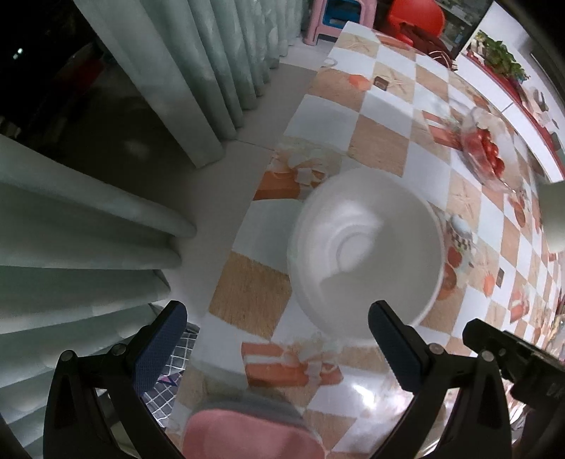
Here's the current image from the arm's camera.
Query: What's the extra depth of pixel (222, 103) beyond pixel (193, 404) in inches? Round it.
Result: 16
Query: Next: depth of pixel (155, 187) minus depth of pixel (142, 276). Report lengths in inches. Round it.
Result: 7
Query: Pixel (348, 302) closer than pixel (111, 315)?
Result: Yes
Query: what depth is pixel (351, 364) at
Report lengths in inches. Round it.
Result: 7
